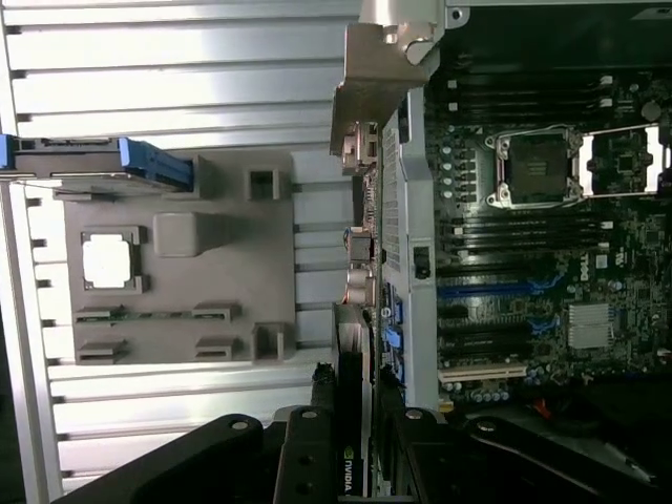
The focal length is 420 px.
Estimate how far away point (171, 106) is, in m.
0.398
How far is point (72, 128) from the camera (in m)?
0.397
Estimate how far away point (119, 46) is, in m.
0.390
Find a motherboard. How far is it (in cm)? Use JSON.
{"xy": [549, 165], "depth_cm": 40.0}
